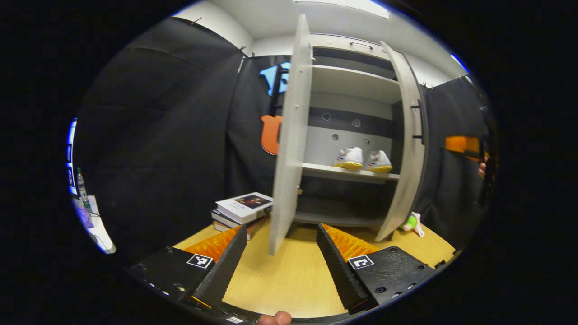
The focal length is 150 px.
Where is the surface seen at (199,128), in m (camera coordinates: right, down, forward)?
(-0.505, -0.228, 0.690)

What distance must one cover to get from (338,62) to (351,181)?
26.95 inches

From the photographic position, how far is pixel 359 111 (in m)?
0.64

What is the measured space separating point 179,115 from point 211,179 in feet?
1.59

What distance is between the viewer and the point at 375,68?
0.46 m

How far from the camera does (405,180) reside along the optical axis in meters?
0.30

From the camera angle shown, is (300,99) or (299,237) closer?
(300,99)

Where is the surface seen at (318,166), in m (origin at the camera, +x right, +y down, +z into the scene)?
(0.094, 0.010, 0.442)

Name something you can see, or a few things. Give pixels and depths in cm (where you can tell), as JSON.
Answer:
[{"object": "wooden table", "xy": [289, 280]}, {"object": "grey shoe cabinet", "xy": [352, 85], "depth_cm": 50.9}]

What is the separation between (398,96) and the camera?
17.95 inches

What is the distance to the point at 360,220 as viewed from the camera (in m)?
0.43

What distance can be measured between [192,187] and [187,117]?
443 mm

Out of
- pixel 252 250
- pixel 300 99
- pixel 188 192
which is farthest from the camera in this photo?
pixel 188 192

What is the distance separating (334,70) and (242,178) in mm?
880

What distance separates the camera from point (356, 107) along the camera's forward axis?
2.093 feet

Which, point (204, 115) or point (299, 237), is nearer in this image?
point (299, 237)

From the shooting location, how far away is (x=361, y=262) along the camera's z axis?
0.205ft

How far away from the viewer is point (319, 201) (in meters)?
0.61
